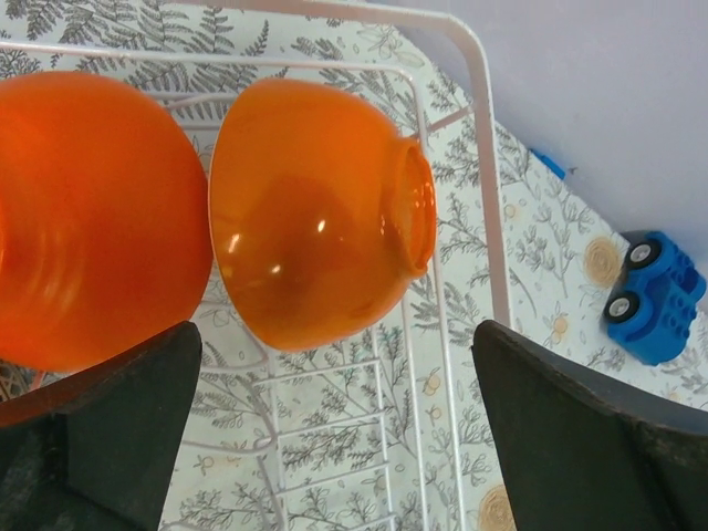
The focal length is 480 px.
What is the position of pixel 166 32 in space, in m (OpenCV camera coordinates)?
(-0.102, -0.127, 0.257)

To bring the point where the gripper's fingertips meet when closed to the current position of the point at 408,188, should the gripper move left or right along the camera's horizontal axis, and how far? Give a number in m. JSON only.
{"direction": "right", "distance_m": 0.026}

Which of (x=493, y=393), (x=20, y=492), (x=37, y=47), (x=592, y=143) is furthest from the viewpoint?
(x=592, y=143)

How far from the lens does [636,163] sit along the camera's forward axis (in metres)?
0.33

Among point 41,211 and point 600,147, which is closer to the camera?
point 41,211

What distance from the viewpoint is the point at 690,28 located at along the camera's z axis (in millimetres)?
237

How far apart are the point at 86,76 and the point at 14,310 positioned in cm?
8.1

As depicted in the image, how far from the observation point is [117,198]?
14.5cm

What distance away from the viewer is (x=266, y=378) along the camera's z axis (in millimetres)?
267

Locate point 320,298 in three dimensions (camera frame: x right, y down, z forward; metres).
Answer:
(-0.012, 0.012, 0.173)

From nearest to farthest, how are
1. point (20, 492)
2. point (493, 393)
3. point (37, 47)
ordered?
point (20, 492) → point (493, 393) → point (37, 47)

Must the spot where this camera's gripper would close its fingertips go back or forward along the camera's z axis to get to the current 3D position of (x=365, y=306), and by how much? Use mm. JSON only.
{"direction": "forward", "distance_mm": 35}

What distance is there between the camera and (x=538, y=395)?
10.2cm

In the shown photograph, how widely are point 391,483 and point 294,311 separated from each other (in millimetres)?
177

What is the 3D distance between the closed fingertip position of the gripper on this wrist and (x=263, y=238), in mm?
40

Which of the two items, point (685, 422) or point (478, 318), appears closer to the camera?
point (685, 422)

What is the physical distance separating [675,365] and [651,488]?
41.5cm

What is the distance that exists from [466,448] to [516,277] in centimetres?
12.3

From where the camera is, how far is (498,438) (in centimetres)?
12.8

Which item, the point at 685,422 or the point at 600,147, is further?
the point at 600,147

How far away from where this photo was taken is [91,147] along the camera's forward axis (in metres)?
0.14

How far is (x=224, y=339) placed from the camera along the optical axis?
260 millimetres

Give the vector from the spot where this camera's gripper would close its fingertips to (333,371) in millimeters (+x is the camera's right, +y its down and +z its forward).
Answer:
(-7, 43, 136)

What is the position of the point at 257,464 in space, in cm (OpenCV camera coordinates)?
(-5.4, 11.1, 26.4)

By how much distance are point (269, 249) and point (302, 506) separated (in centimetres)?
18.3

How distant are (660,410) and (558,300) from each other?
11.71 inches

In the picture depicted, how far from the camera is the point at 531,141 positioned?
1.182 ft
